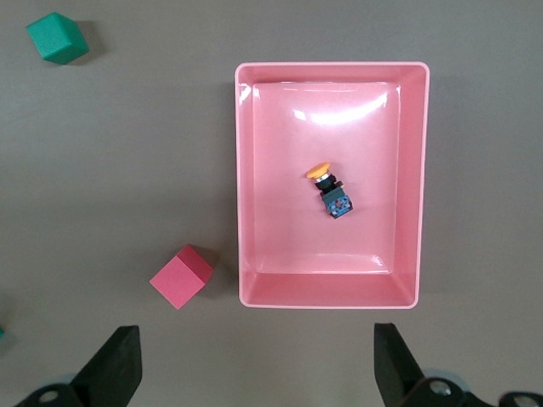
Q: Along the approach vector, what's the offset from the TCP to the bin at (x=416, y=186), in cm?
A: 35.9 cm
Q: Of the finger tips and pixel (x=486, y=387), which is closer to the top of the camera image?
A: The finger tips
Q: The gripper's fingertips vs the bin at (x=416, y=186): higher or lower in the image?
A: Lower
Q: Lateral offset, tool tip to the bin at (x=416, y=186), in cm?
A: Right by 18.9 cm
